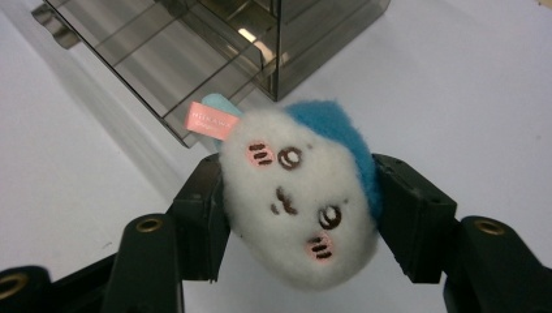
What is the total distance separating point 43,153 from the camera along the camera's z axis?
0.620 feet

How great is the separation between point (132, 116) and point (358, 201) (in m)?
0.177

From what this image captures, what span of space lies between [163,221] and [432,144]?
18.8cm

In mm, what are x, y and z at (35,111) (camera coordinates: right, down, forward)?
(-172, -33, 201)

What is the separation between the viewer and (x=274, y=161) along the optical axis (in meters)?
0.084

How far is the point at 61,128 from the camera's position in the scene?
19.6cm

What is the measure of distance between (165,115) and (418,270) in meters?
0.182

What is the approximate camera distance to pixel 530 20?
0.238 m

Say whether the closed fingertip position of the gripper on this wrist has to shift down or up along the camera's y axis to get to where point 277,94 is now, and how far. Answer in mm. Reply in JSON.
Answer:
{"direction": "up", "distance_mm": 52}

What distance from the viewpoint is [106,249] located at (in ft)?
0.545

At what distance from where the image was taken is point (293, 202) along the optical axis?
8.1 cm

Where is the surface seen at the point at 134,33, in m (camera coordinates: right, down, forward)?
(-0.115, -0.101, 0.230)

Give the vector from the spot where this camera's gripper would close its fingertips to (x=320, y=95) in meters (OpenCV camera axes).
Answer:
(0.025, -0.053, 0.096)

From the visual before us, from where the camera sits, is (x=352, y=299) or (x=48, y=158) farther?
(x=48, y=158)

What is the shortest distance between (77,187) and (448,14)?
315 mm

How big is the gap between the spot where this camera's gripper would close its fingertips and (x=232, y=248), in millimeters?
79

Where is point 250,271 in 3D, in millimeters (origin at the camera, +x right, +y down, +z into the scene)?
(-14, 66, 163)

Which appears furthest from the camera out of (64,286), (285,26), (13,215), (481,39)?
(481,39)

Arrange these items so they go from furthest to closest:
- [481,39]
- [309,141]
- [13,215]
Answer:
[481,39] > [13,215] > [309,141]

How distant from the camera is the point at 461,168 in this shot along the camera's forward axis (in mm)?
188

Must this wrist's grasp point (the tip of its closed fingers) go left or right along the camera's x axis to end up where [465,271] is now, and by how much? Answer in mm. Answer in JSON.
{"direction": "right", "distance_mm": 34}

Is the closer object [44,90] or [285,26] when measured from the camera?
[285,26]

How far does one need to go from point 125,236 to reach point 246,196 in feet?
0.109

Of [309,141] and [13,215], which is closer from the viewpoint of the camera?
[309,141]

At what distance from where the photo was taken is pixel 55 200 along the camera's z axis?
177 mm

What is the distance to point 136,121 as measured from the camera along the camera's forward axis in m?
0.199
